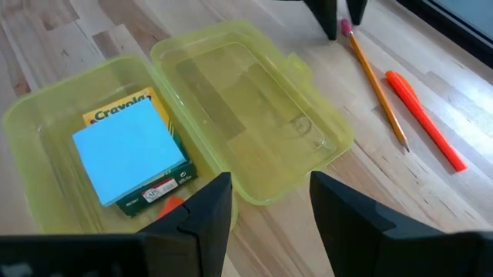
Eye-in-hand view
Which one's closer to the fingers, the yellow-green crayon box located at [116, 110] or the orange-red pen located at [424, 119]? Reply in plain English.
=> That would be the yellow-green crayon box.
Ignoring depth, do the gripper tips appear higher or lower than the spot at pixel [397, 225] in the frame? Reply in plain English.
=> In the frame, the gripper tips appear higher than the spot at pixel [397, 225].
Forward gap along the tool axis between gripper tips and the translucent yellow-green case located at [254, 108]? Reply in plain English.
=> The translucent yellow-green case located at [254, 108] is 7.5 inches ahead.
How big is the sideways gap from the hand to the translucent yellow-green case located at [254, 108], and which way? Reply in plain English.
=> Best guess: 0.2 inches to the left.
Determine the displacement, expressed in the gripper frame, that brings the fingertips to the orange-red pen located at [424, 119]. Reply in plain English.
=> The fingertips will meet the orange-red pen located at [424, 119] after a gripper-frame move of 7.5 inches to the right, 0.9 inches down and 7.1 inches forward.
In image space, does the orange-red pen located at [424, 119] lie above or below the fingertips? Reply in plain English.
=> The orange-red pen located at [424, 119] appears above the fingertips in the picture.
